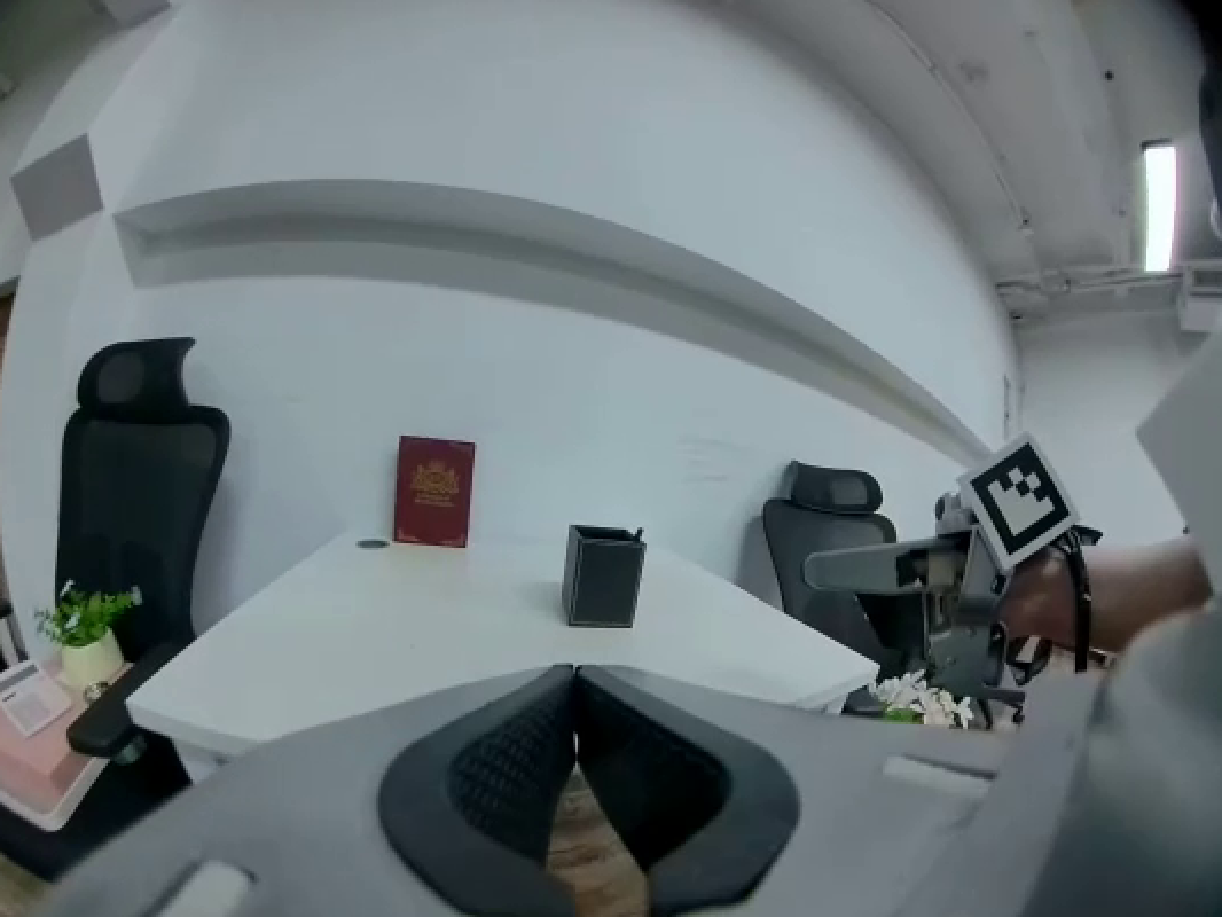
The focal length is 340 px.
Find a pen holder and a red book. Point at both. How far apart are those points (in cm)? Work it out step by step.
Pen holder: at (604, 578), depth ≈ 42.2 cm
Red book: at (432, 489), depth ≈ 67.6 cm
Difference across the image ≈ 35.0 cm
Depth difference = 67.6 - 42.2 = 25.4 cm
Distance = √(difference across the image² + depth difference²) = √(35.0² + 25.4²) = 43.2 cm
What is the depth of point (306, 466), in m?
0.644
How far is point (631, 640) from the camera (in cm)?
40.3
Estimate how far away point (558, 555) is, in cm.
73.1
